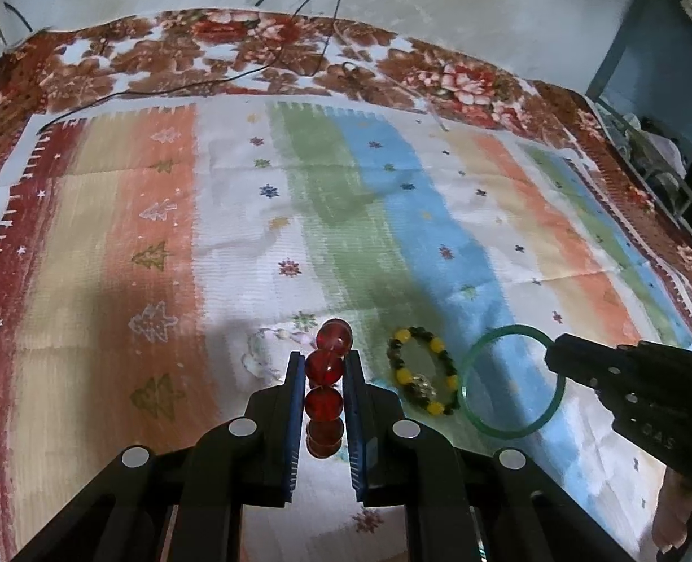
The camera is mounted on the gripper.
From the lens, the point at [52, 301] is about 23 cm away.
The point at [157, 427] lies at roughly 21 cm from the camera.
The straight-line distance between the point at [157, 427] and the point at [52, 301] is 16 cm.
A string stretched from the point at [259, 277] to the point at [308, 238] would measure 8 cm.
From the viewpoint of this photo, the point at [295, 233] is 37 cm away.
